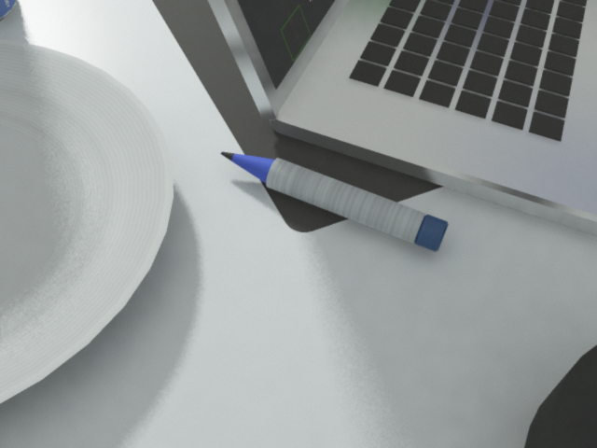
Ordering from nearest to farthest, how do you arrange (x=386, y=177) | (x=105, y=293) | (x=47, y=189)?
(x=105, y=293)
(x=47, y=189)
(x=386, y=177)

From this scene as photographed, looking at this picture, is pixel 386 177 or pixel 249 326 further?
pixel 386 177

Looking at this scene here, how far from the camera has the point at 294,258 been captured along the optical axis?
28.3 centimetres

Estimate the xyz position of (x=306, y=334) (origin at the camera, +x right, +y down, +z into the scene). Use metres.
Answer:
(0.003, 0.044, 0.259)

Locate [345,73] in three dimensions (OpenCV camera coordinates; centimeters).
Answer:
(2.5, -8.0, 34.7)

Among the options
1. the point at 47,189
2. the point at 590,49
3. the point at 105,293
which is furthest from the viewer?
the point at 590,49

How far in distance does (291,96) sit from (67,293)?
148 millimetres

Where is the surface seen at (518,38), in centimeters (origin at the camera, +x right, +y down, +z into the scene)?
(12.6, -10.6, 37.7)

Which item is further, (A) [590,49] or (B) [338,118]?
(A) [590,49]

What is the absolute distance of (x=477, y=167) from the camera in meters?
0.31

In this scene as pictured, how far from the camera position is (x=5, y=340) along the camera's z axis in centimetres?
23.6

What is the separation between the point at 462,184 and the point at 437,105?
0.166 feet

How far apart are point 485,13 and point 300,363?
254 millimetres

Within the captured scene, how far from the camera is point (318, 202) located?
293mm

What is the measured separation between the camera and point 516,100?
1.119 ft

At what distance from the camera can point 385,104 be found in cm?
33.3

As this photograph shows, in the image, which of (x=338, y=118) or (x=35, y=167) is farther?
(x=338, y=118)

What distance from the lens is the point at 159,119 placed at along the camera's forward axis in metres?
0.33

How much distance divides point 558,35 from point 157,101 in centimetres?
23.3

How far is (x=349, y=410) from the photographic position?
24.1 cm

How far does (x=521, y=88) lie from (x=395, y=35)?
2.98 inches

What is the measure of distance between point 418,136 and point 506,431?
0.14 metres

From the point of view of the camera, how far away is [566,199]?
300mm
